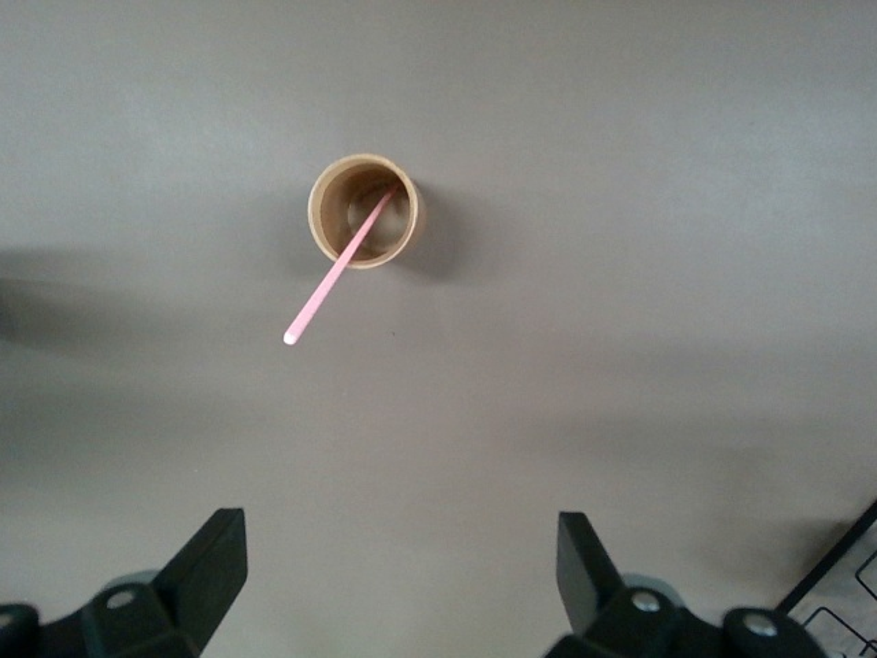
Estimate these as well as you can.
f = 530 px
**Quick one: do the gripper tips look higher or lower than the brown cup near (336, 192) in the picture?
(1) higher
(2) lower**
(2)

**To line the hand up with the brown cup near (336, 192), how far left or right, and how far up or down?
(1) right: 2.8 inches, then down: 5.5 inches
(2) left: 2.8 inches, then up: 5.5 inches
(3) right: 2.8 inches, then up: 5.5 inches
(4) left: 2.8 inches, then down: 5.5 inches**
(2)

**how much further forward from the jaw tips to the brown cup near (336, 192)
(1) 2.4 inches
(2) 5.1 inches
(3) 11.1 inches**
(3)

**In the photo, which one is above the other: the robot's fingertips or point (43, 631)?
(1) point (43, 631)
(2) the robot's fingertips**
(2)

